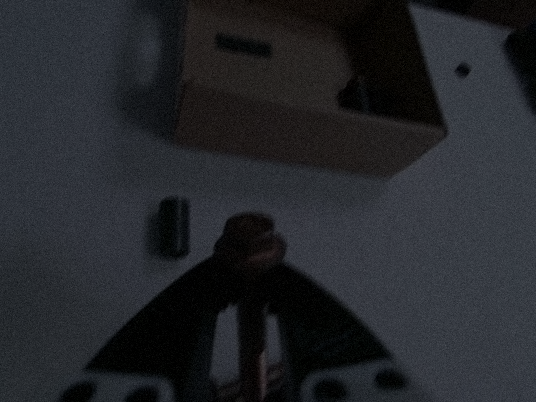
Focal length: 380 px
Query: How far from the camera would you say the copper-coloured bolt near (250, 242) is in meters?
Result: 0.112 meters
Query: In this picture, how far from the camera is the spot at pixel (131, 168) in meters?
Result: 0.251 meters
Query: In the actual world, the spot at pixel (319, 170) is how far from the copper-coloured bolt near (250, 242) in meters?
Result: 0.201 meters
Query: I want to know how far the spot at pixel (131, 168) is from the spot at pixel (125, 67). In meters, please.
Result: 0.090 meters
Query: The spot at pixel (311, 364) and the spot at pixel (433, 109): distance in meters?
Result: 0.266 meters
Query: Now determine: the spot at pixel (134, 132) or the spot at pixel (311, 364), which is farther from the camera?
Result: the spot at pixel (134, 132)
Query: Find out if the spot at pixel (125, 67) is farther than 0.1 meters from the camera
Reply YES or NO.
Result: YES
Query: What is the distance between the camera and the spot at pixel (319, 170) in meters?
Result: 0.305 meters
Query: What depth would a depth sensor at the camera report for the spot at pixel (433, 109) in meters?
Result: 0.295 meters
